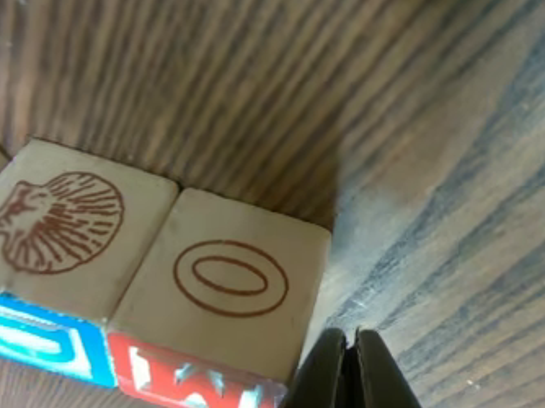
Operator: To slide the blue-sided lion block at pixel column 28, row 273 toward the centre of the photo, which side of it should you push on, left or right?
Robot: left
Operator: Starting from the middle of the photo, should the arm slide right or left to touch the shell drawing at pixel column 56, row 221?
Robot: left
